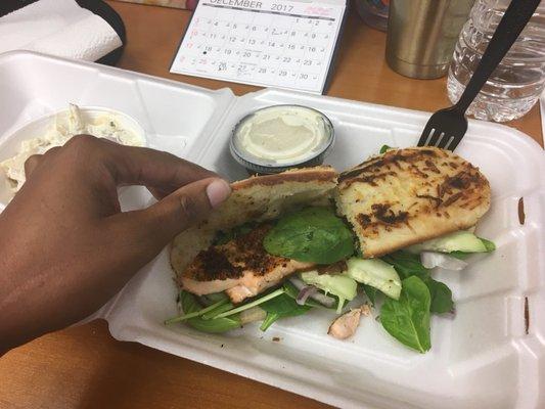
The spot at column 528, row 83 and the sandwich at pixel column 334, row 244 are 22.0 cm apart.
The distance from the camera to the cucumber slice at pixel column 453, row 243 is 41.0 cm.
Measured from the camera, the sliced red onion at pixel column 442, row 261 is 41.7 cm away.
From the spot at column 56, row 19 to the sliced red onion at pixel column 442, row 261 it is 37.8 cm.
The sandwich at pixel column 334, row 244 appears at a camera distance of 39.2 cm.
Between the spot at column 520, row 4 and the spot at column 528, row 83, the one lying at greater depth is the spot at column 528, row 83.
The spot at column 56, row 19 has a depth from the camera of 58.4 cm.
